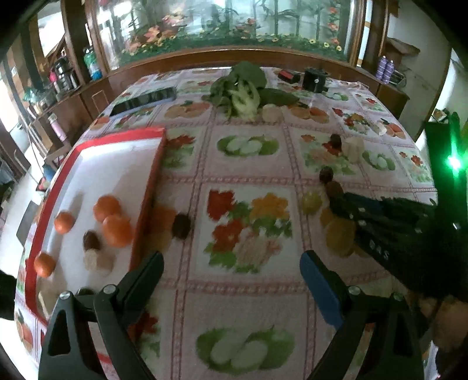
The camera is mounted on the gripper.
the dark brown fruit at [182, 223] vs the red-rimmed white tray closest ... The dark brown fruit
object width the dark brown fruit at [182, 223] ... 1.8 centimetres
